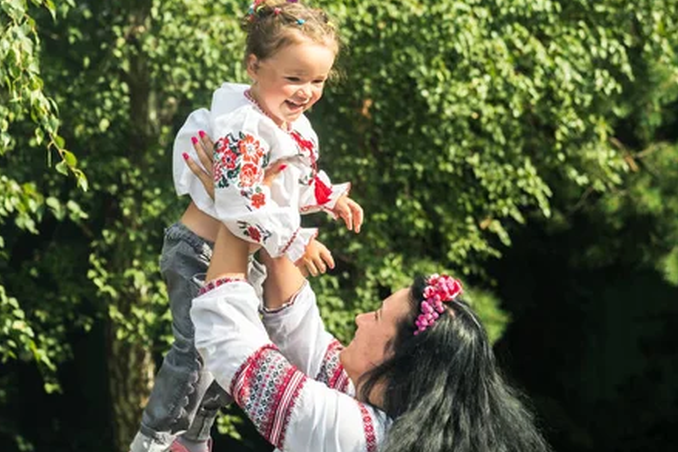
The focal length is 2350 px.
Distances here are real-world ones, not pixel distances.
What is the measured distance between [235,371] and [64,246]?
10569 millimetres

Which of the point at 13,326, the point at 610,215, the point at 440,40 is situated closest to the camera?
the point at 13,326

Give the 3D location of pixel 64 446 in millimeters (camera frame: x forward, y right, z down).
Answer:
(21232, -2487, 1998)

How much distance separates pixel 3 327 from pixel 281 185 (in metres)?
6.14

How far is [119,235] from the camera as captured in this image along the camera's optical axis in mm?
13876

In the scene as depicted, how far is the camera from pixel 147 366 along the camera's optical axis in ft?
51.1

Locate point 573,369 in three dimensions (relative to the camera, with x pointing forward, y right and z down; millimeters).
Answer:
(20757, 2069, 1266)

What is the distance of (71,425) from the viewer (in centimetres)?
2123

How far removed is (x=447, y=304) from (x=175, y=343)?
0.93 metres

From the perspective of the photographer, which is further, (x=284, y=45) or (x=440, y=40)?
(x=440, y=40)

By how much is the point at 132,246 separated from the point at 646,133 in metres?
4.89

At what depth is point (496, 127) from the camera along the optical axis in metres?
13.6

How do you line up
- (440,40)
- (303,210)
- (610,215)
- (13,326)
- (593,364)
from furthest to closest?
1. (593,364)
2. (610,215)
3. (440,40)
4. (13,326)
5. (303,210)

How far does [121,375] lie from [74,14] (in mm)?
2830

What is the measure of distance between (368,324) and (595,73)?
922cm

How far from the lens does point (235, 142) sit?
15.6ft

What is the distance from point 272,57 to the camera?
4.89 metres

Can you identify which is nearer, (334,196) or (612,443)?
(334,196)

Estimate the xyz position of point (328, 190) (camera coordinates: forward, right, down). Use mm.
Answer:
(5346, -25, -81)

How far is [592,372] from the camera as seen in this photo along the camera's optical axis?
20.8 metres

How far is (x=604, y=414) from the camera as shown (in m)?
20.7

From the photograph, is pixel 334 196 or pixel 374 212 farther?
pixel 374 212

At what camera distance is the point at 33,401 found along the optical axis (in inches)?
829
